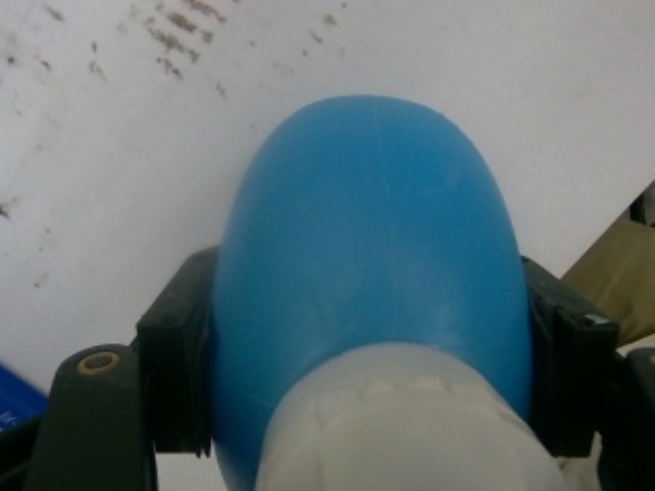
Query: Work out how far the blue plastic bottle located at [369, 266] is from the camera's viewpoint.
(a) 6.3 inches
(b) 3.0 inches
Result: (b)
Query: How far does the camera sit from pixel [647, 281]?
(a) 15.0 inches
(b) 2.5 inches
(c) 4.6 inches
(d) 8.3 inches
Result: (a)
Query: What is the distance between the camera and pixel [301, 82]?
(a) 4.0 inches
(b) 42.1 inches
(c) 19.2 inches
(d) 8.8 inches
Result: (d)
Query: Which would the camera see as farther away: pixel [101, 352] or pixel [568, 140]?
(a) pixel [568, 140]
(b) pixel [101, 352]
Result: (a)
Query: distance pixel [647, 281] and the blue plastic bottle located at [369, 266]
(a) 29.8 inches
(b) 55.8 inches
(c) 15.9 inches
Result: (c)
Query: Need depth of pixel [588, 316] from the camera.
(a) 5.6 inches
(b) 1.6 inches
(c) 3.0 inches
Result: (c)
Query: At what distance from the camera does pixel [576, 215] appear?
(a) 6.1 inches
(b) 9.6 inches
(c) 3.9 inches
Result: (b)
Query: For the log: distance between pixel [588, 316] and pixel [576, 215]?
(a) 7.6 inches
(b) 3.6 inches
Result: (a)
